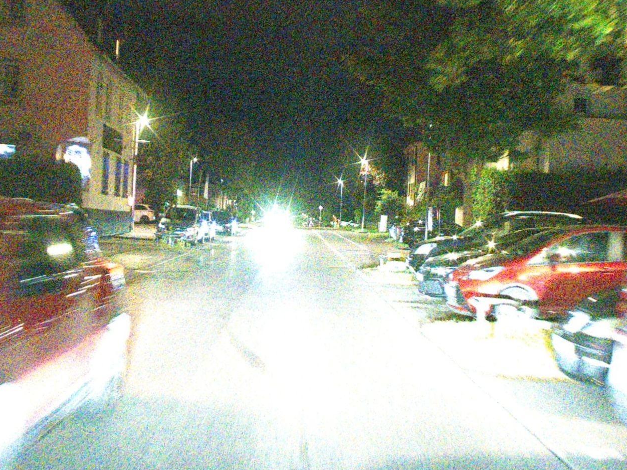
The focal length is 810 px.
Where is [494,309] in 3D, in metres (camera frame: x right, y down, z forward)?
(2.59, 1.02, 11.57)

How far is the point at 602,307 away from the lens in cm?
693

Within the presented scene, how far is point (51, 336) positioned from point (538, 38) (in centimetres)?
747

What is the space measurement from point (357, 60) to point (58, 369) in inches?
714

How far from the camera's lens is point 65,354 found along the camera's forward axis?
4763 millimetres

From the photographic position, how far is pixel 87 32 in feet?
111

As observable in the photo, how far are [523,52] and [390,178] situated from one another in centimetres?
6359

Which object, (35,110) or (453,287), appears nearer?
(453,287)

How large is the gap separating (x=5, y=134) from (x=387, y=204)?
43.2 meters

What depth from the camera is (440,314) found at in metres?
13.1

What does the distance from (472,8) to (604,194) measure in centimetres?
2562

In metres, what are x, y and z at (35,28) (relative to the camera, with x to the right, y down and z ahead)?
(-11.51, -8.16, 33.33)

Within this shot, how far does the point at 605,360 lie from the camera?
6519 millimetres

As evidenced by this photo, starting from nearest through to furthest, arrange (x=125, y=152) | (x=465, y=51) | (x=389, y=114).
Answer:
(x=465, y=51), (x=389, y=114), (x=125, y=152)

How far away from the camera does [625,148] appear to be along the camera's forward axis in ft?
120

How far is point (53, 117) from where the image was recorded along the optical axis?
109 feet

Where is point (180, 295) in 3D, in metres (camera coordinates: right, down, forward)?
(-2.44, 1.06, 14.84)

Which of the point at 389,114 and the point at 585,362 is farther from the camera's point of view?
the point at 389,114

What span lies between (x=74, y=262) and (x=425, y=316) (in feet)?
27.9

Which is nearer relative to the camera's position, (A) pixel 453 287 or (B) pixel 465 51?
(B) pixel 465 51

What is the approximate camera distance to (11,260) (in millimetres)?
5175

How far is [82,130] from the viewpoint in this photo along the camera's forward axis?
33337 mm

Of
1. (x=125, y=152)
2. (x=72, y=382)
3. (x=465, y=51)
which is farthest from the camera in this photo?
(x=125, y=152)
